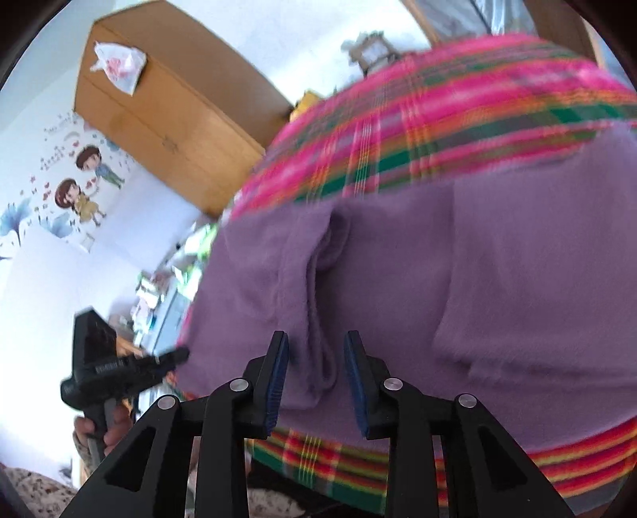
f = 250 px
Operator: Length of the straight line joining the spot at pixel (182, 437) and the spot at pixel (375, 405)? [inches] Just the number.
Robot: 2.6
Operator: The spot at pixel (443, 416) or the spot at pixel (135, 279): which one is farther away from the camera?
Robot: spot at pixel (135, 279)
Operator: Which is closer to where the photo was taken from, the spot at pixel (420, 287) or the spot at pixel (147, 221)?
Robot: spot at pixel (420, 287)
Operator: Say whether the spot at pixel (375, 405) is located less than 7 inches from the camera that shot this. Reply YES or NO.
Robot: YES
Operator: distance camera the spot at pixel (266, 149)
[inches] Just the number.
Robot: 43.7
Operator: How far does the spot at pixel (182, 437) lie from the point of view of this shot? [inches] Just the number.
Robot: 2.3
